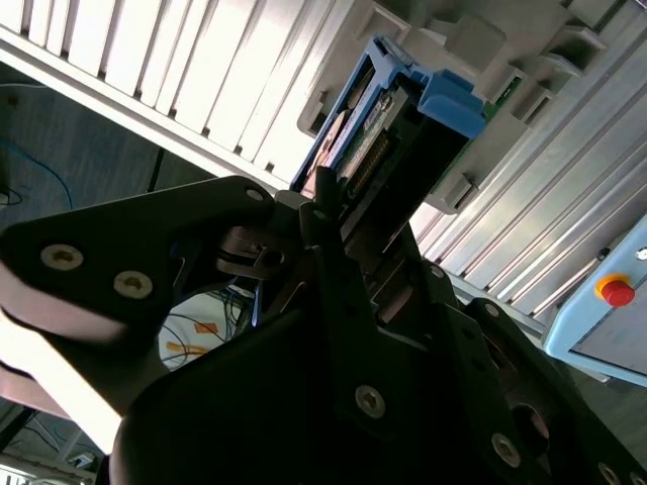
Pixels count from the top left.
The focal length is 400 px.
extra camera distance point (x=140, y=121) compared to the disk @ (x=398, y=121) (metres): 0.314
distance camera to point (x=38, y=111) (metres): 1.307
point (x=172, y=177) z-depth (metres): 1.383
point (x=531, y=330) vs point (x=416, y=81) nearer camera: point (x=416, y=81)
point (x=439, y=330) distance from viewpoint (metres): 0.098
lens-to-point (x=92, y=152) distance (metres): 1.365
